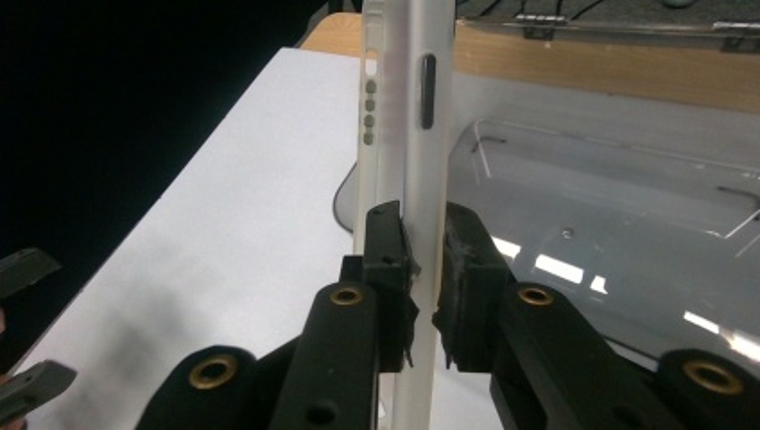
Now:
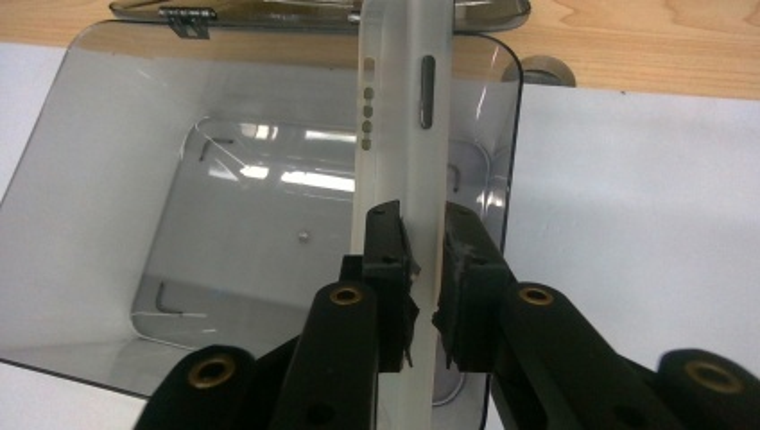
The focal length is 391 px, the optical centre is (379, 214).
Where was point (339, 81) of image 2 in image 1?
[619, 105]
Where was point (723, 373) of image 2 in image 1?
on the gripper
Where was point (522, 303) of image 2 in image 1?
on the gripper
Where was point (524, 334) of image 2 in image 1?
on the gripper
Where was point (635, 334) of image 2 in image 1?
out of view
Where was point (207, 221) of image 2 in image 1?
[471, 201]
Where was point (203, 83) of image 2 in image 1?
[482, 94]
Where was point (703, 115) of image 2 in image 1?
out of view
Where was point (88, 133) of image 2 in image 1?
hidden
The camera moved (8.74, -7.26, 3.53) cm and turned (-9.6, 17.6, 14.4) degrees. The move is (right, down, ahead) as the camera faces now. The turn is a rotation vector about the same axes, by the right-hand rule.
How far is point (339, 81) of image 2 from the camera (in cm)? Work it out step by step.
Match in image 1: (619, 105)
Lens distortion: small
Without the rotation = (619, 105) rotated by (9.6, -17.6, -14.4) degrees = (448, 8)
Parallax in x = 448 - 339 = 109 px
Pixels from centre = 448 - 379 = 69 px
Depth = (focal length × move right - pixels from centre × move ahead) / parallax = (391 × 8.74 - 69 × 3.53) / 109 = (3417.34 - 243.57) / 109 = 3173.77 / 109 = 29.1 cm
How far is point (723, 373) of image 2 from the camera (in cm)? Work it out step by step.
Match in image 1: it moves with the camera, so can't triangulate
Depth ≈ 5.6 cm
